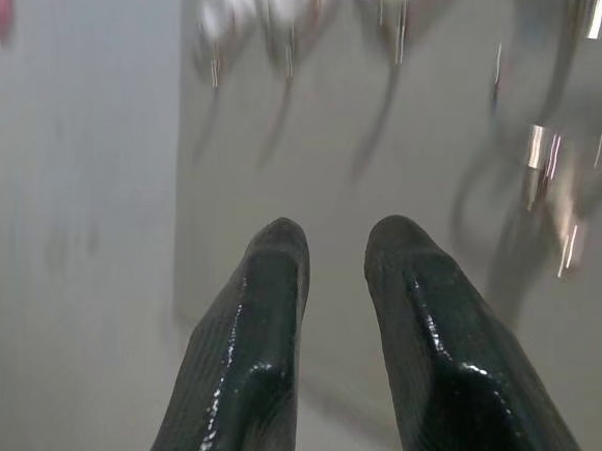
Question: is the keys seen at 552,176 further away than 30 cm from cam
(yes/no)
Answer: No.

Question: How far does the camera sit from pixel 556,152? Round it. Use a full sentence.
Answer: The camera sees pixel 556,152 at a depth of 13 cm.

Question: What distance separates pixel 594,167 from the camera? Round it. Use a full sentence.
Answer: The distance from the camera to pixel 594,167 is 12 cm.

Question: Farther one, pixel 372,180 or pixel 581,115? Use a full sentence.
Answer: Measured from the camera, the farther of pixel 372,180 and pixel 581,115 is pixel 372,180.

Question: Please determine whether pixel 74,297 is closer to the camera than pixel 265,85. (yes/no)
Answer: No.

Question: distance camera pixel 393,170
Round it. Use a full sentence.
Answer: The distance between the lens and pixel 393,170 is 17 cm.

